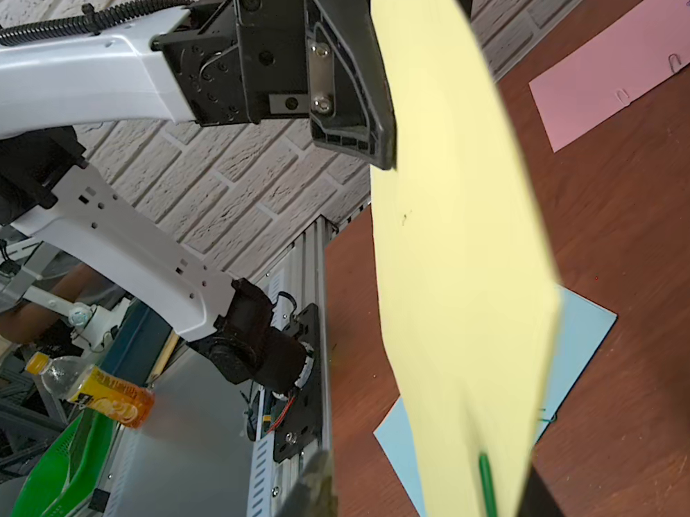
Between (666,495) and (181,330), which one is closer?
(666,495)

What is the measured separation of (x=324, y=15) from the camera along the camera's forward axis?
0.534 feet

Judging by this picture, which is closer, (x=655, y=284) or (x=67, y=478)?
(x=655, y=284)

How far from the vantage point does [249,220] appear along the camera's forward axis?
85.0 cm

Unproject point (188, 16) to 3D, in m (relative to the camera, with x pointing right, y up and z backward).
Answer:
(-0.085, 0.127, -0.268)

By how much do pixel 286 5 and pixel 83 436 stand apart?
50.14 inches

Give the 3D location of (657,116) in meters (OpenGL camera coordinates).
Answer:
(0.295, 0.124, -0.389)

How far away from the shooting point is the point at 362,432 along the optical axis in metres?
0.485

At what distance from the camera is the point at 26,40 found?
33.6cm

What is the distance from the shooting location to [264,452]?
1.948 feet

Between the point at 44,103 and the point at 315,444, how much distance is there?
0.381 meters

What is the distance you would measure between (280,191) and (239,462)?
389 mm

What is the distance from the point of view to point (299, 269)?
794 mm

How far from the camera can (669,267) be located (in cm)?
31.5

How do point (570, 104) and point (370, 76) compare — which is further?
point (570, 104)

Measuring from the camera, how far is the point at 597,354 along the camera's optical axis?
33.0 centimetres

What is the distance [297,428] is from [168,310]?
0.184 meters

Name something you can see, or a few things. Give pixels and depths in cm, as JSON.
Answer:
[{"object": "green paperclip", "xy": [492, 515], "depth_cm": 7.4}]
